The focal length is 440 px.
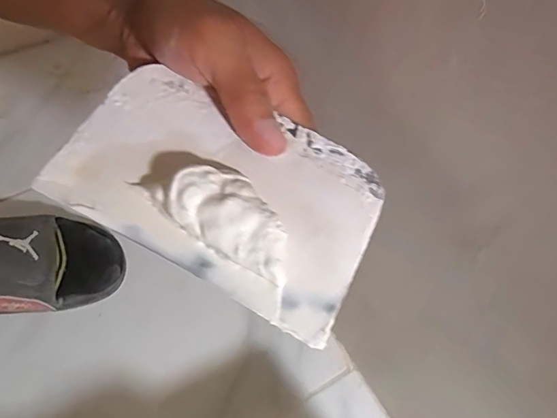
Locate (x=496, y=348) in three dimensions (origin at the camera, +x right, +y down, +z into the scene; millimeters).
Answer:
(126, 80, 256)

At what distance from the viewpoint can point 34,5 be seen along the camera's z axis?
293mm

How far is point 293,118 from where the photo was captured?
9.10 inches

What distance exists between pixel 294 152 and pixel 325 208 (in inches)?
1.34

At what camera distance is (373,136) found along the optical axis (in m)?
0.259

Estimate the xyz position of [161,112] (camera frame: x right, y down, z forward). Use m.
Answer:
(-0.058, -0.048, 0.222)

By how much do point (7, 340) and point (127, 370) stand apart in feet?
0.453

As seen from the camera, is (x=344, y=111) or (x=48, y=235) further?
(x=48, y=235)

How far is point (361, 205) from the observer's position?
0.214 m

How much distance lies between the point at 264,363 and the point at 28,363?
249 millimetres

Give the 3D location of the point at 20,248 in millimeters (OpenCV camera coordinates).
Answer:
(-266, 40, 458)

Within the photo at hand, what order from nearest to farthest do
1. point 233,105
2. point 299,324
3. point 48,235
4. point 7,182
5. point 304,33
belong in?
point 299,324 → point 233,105 → point 304,33 → point 48,235 → point 7,182

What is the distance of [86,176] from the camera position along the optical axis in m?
0.203

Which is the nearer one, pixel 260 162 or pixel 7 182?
pixel 260 162

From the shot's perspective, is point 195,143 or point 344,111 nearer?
point 195,143

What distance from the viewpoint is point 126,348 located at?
47.9cm

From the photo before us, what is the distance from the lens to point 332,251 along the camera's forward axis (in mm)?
203

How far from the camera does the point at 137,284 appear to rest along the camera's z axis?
508mm

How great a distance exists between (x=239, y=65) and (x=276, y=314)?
11.5cm

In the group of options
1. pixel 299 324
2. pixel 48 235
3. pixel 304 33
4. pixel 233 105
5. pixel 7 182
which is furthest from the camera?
pixel 7 182

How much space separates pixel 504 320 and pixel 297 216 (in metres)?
0.132

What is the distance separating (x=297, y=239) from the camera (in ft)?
0.666

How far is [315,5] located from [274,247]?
0.145m
